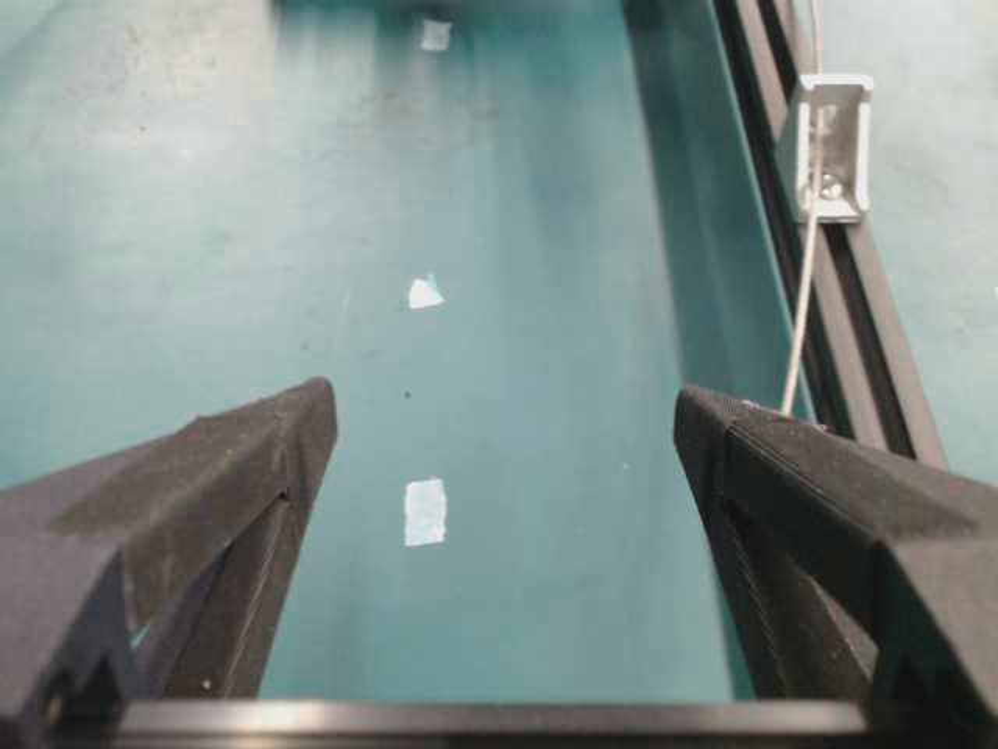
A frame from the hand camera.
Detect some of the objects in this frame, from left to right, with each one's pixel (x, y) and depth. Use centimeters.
- white tape piece: [421, 292], 29.6 cm
- white tape piece: [424, 501], 25.5 cm
- white tape piece: [435, 35], 37.0 cm
- white cable clip: [835, 108], 26.5 cm
- black metal rail: [864, 383], 23.6 cm

